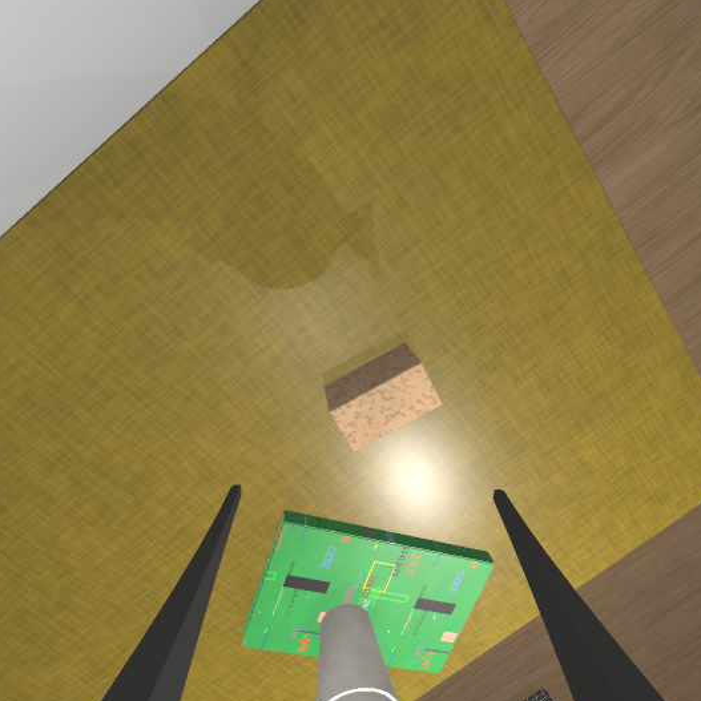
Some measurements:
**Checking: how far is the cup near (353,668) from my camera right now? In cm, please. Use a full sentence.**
The camera sees the cup near (353,668) at a depth of 36.6 cm.

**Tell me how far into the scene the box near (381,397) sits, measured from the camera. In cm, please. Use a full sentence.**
The distance from the camera to the box near (381,397) is 33.3 cm.

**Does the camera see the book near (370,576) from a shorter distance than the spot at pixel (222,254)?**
no

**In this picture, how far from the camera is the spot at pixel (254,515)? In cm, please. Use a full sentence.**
The range from the camera to the spot at pixel (254,515) is 41.1 cm.

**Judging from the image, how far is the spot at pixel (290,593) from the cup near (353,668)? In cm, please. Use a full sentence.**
The cup near (353,668) lies at a distance from the spot at pixel (290,593) of about 8.7 cm.

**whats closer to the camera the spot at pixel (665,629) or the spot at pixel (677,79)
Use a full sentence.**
Of the spot at pixel (665,629) and the spot at pixel (677,79), the camera is closer to the spot at pixel (677,79).

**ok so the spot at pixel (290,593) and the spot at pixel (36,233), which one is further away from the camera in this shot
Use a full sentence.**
Depth comparison of the spot at pixel (290,593) and the spot at pixel (36,233): the farther is the spot at pixel (290,593).

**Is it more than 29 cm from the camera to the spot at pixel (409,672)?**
yes

